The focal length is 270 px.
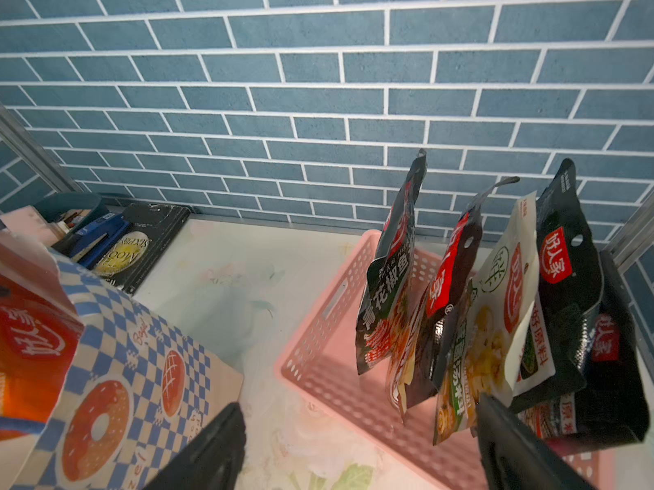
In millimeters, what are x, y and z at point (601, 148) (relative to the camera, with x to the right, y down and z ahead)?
(392, -130, 359)

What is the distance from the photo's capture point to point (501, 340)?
8.23 inches

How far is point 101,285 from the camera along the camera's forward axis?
21.4cm

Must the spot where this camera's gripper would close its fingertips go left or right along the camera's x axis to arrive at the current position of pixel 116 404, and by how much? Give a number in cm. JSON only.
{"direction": "left", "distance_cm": 14.5}

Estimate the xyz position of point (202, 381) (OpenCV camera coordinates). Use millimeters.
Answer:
(-133, 139, 310)

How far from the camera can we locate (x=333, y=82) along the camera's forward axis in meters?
0.415

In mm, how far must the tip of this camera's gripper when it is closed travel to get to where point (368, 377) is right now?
322

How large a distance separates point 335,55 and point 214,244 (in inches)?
16.39

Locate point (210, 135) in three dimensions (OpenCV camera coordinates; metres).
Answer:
(-0.214, -0.190, 0.546)

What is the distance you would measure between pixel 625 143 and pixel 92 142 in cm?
94.8

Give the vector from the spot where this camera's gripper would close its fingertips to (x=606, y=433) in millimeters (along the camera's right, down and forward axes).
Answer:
(150, 47, 46)

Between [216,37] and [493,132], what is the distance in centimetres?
42.2

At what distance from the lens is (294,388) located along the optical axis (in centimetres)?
31.5

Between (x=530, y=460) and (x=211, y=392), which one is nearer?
(x=530, y=460)

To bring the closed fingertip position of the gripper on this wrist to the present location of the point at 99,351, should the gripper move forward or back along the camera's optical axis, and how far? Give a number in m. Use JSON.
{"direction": "forward", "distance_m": 0.087}

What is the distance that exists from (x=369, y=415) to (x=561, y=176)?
33.8 cm

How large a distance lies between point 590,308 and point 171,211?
74.1 cm

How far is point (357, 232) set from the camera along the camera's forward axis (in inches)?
22.62

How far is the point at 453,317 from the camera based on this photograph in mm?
166

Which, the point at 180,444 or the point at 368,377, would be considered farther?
the point at 368,377

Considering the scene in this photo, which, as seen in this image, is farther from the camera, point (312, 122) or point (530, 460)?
point (312, 122)

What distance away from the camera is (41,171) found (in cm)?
69.9

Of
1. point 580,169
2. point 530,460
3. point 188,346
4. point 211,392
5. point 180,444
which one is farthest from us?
point 580,169

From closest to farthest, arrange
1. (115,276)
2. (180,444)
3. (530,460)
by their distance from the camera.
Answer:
(530,460), (180,444), (115,276)

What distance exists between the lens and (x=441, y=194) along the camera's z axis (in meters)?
0.484

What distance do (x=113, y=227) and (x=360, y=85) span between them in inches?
22.49

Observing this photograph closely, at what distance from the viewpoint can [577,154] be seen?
1.222 ft
